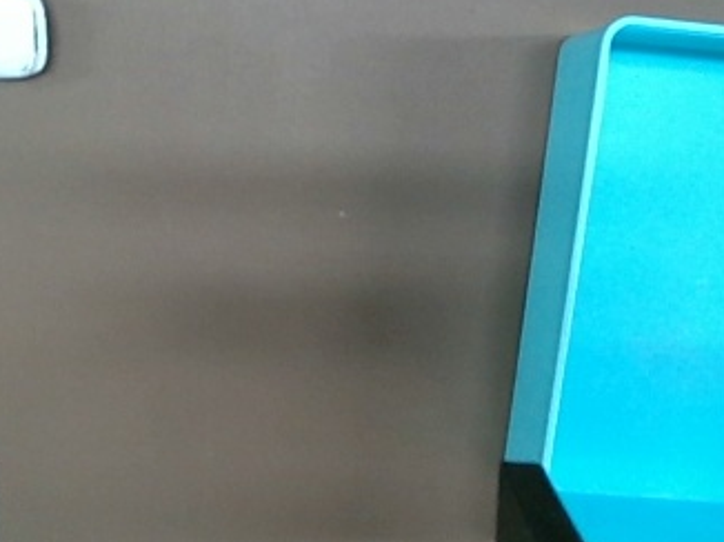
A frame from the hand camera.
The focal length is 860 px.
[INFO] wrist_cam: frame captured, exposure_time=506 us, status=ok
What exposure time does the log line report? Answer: 506 us
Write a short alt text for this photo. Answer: Empty blue tray on a brownish-grey surface
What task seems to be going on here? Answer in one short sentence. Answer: The gripper may be moving over a table near an empty container, but the exact task isn't clear.
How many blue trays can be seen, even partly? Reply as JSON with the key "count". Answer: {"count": 1}
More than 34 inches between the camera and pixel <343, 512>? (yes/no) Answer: No.
